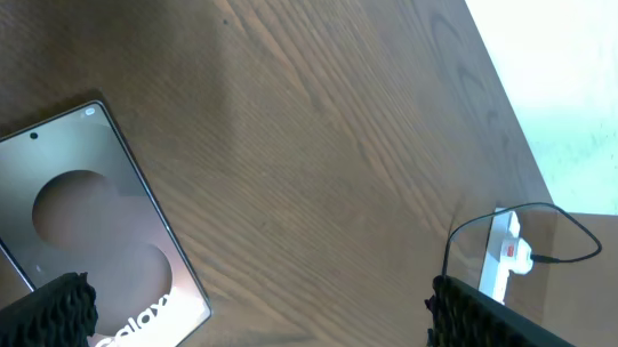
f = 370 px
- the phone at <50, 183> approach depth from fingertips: 99 mm.
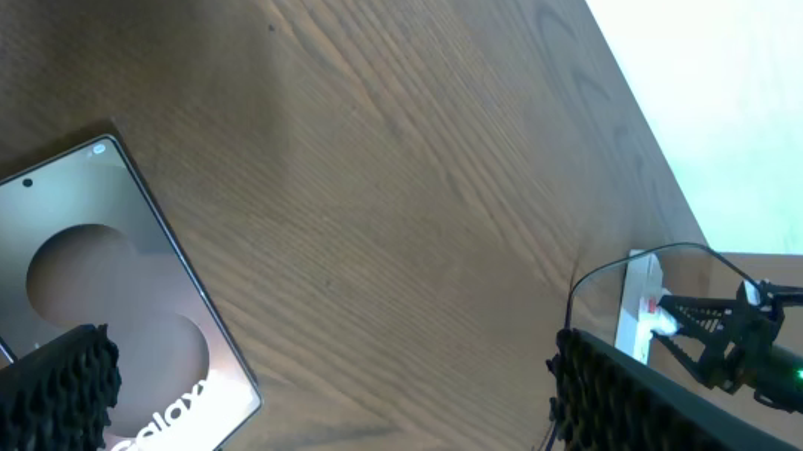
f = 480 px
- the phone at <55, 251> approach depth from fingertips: 96 mm.
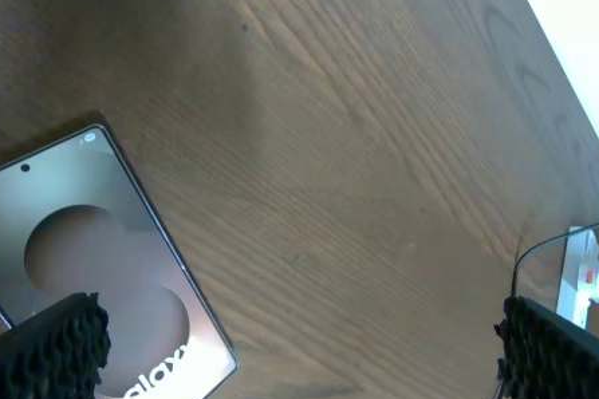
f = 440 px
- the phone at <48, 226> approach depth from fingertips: 95 mm.
